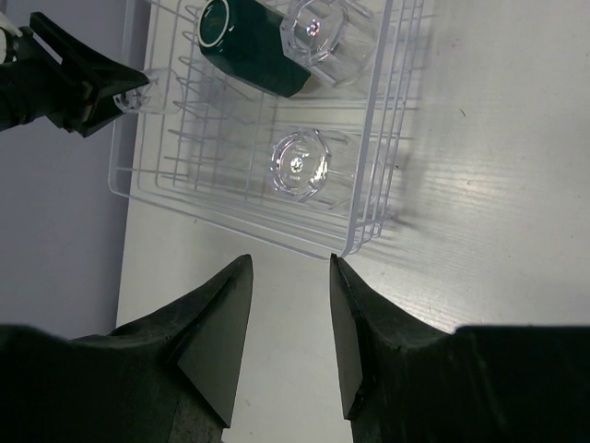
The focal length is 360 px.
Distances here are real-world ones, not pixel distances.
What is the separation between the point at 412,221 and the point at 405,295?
0.074 meters

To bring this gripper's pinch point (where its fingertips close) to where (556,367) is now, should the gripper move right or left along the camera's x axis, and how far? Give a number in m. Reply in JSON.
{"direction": "right", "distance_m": 0.028}

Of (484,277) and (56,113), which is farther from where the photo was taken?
(56,113)

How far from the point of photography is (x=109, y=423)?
0.163 ft

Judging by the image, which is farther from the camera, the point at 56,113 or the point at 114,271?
the point at 114,271

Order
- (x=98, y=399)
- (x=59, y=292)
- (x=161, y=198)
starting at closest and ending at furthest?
(x=98, y=399), (x=161, y=198), (x=59, y=292)

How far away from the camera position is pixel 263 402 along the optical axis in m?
0.485

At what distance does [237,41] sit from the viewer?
1.099 ft

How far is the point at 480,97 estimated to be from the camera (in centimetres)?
32.2

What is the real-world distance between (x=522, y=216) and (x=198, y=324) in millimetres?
305

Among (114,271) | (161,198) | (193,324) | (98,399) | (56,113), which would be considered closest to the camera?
(98,399)

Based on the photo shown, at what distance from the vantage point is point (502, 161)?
31.1 centimetres

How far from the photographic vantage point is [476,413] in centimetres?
3.2

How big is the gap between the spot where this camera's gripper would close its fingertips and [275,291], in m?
0.332

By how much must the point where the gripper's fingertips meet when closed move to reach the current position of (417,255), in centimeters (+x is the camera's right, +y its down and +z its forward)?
(11.8, 1.7, 20.8)

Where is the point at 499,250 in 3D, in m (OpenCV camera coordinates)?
(0.170, 0.027, 0.312)

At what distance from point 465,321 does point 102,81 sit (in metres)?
0.442

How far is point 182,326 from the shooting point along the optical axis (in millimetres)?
79

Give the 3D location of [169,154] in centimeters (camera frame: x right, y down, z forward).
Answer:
(-23.0, -11.2, 62.6)

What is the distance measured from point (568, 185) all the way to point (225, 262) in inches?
16.46

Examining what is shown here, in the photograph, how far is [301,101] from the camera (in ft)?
1.463

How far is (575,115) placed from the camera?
0.918 ft

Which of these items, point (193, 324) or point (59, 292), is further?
point (59, 292)

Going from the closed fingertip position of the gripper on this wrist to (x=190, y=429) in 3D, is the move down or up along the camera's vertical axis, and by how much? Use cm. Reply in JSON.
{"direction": "down", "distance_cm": 2.6}

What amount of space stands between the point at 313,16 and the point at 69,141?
549 mm

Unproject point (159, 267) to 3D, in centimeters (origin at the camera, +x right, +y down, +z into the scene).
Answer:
(-25.2, 8.4, 64.1)

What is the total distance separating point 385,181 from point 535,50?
0.167m
